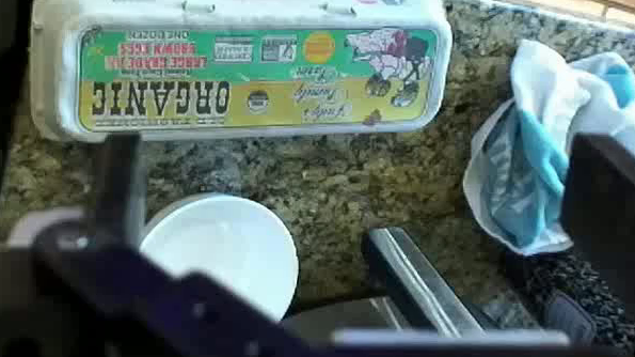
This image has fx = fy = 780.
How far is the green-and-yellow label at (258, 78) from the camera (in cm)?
53.1
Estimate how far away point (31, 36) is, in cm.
49.4
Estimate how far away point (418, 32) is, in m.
0.540
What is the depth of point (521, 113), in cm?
62.3
